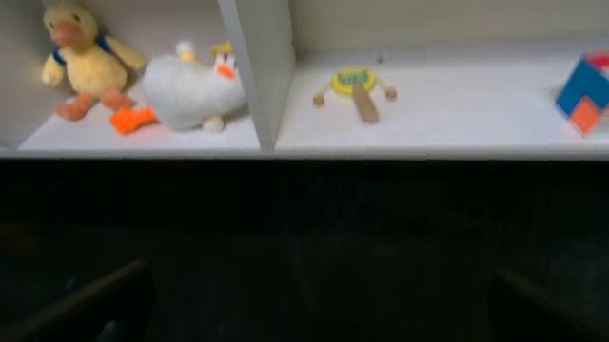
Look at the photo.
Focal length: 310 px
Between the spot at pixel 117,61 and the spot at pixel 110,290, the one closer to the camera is the spot at pixel 110,290.
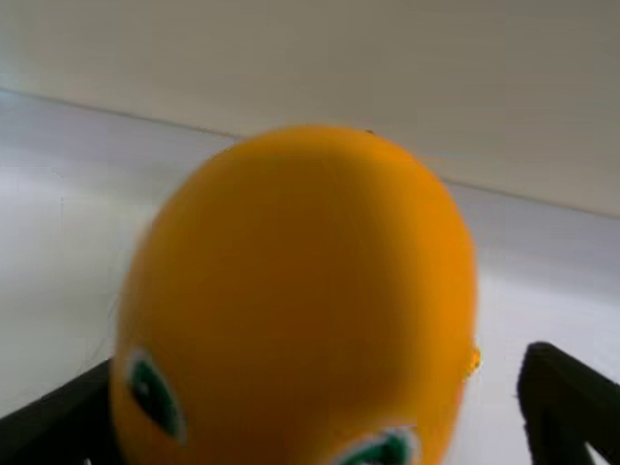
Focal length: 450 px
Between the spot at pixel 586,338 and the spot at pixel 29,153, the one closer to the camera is the spot at pixel 586,338.
